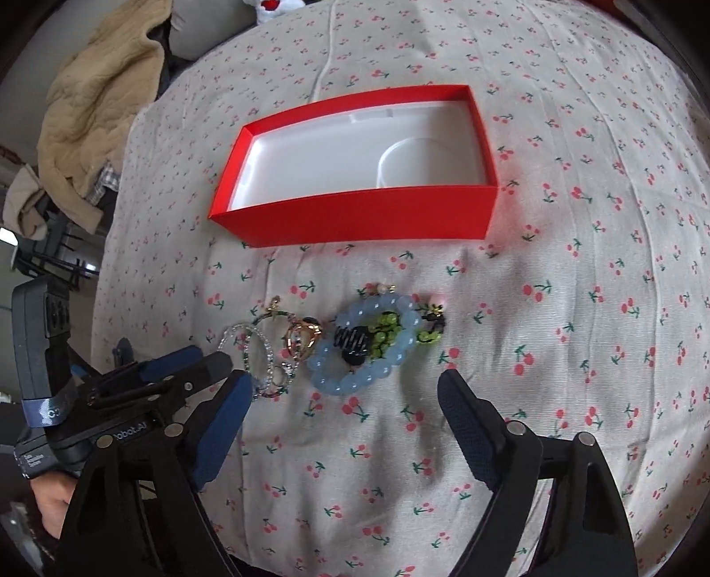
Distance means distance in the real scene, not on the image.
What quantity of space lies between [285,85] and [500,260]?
1.053 ft

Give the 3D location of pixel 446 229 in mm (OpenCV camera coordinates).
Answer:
(56, -36, 158)

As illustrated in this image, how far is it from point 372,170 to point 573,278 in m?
0.14

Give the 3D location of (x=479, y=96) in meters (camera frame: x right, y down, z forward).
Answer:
(0.113, -0.175, 0.183)

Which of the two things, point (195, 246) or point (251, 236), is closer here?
point (251, 236)

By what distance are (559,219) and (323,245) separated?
0.554 feet

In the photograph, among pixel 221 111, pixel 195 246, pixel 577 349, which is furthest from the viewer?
pixel 221 111

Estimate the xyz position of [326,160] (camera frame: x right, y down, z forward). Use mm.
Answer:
(-19, -90, 177)

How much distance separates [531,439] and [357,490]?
0.12 metres

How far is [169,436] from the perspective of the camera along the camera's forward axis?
0.06 m

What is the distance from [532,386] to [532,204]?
118 mm

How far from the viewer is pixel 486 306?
0.15m

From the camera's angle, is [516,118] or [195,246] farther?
[195,246]

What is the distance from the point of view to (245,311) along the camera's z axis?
7.97 inches

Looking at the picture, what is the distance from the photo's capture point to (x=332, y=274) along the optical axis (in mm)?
189

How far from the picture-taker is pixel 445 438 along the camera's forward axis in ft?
0.43

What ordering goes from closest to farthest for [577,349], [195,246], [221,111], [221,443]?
[221,443] < [577,349] < [195,246] < [221,111]

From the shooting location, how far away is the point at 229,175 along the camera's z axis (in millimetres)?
181

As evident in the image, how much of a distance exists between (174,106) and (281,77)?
0.990ft

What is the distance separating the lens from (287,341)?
0.19 metres

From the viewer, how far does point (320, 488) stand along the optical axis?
0.14m

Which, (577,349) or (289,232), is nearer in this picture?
(577,349)

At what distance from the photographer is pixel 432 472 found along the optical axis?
0.12m
